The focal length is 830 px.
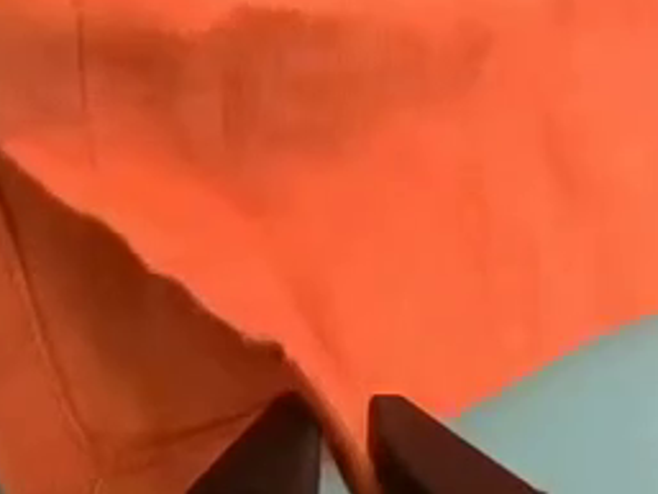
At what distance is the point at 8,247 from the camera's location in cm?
11.5

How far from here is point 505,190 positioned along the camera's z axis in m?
0.15

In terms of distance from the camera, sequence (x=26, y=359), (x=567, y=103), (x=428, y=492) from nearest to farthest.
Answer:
(x=428, y=492) → (x=26, y=359) → (x=567, y=103)

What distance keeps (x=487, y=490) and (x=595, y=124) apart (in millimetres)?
103

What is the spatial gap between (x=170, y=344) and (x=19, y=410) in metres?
0.02

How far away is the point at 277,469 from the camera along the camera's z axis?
7.9cm

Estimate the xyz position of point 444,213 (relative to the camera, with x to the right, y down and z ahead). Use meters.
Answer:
(0.020, -0.006, 0.146)

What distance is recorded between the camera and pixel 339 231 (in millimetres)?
138

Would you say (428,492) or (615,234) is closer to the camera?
(428,492)

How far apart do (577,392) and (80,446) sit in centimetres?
9.6

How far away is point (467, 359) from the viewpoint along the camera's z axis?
0.15 meters

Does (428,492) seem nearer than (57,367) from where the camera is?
Yes

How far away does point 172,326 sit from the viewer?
0.400 feet

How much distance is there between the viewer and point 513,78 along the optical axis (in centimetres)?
15.4

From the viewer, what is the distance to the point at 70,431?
0.12 m

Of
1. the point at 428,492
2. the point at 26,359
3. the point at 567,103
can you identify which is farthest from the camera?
the point at 567,103

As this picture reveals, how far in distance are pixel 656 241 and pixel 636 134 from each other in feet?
0.07

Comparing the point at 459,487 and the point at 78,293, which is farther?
the point at 78,293

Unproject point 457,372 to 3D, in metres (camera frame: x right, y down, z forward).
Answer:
(0.022, 0.022, 0.148)

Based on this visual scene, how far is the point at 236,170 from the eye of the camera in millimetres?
131

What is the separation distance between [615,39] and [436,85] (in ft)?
0.14

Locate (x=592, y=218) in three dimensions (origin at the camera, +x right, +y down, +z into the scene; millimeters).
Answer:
(49, -5, 159)

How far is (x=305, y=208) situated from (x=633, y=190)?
6.8 cm
